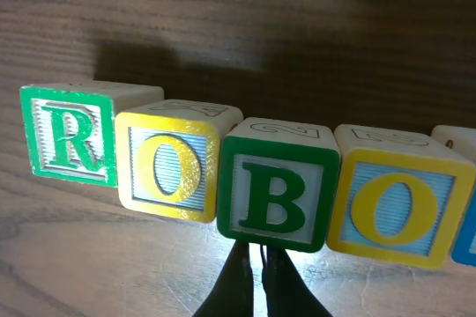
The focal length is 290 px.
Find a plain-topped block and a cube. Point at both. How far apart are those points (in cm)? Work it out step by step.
Plain-topped block: pixel (406, 179), depth: about 6.7 cm
Cube: pixel (279, 166), depth: about 6.9 cm
Difference across the image: about 3.0 cm
Depth difference = 6.9 - 6.7 = 0.2 cm
Distance = sqrt(difference across the image^2 + depth difference^2) = sqrt(3.0^2 + 0.2^2) = 3.0 cm
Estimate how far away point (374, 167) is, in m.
0.07
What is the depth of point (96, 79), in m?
0.11
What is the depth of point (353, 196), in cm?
7.0
